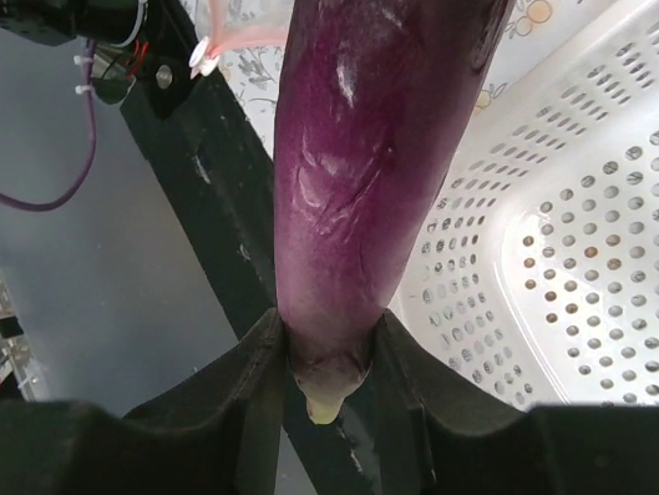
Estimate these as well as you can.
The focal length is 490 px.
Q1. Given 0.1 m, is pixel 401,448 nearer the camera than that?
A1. yes

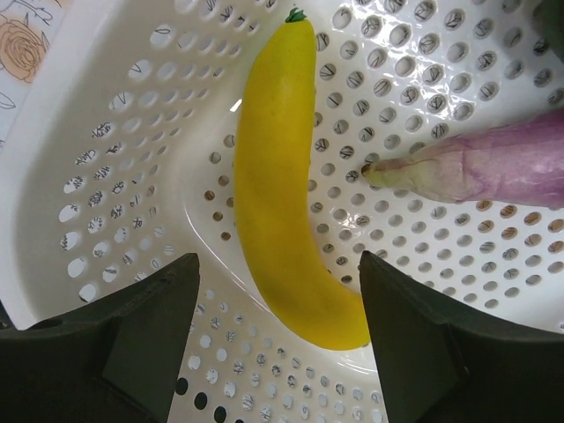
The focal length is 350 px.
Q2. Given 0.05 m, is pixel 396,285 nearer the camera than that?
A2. no

